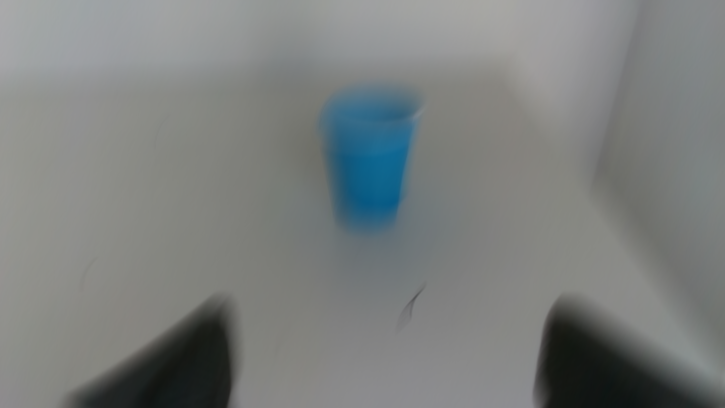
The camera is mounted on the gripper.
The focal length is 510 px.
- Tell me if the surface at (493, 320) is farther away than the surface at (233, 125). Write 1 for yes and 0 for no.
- 0
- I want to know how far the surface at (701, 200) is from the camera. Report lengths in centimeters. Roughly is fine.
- The camera is 50 cm from the surface at (701, 200).
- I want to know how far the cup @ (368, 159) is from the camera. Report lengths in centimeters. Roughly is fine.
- Estimated at 34 cm.
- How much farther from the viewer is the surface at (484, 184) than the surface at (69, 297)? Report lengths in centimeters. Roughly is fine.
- 9 cm, approximately.
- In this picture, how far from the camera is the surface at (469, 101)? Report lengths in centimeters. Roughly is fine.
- About 55 cm.
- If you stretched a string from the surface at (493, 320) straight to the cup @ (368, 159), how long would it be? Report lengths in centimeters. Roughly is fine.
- Around 13 cm, point to point.
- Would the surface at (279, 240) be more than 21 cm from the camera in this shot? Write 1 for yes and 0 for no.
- 1
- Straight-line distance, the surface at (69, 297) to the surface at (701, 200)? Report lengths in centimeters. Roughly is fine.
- Best guess: 54 cm.
